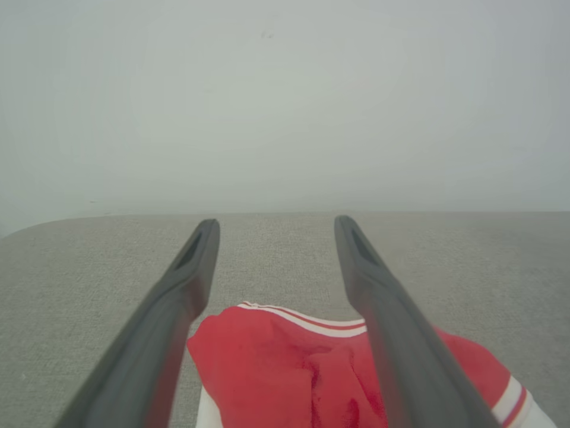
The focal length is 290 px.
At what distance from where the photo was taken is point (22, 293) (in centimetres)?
30.9

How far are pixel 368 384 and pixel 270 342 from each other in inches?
2.81

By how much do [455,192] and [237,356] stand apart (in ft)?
2.120

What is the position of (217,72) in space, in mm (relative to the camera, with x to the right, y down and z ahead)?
(-121, -253, 511)

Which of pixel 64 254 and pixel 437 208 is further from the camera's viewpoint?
pixel 437 208

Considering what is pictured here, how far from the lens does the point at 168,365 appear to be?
6.5 centimetres

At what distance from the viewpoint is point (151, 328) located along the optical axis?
0.215 ft

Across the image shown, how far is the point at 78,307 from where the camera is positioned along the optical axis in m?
0.289

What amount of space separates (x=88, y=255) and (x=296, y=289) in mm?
262

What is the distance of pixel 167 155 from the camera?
58.3 centimetres

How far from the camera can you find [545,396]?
0.215m

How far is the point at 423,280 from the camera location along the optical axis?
0.324 m

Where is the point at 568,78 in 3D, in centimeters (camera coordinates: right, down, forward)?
(57.6, -27.4, 54.2)

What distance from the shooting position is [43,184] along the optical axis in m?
0.604

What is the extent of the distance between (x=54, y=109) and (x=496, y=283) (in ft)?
2.464

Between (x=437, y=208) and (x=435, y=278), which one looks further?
(x=437, y=208)

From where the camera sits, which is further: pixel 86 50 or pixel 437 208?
pixel 437 208

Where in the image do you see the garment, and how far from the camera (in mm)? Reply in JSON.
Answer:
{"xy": [281, 369], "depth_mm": 195}
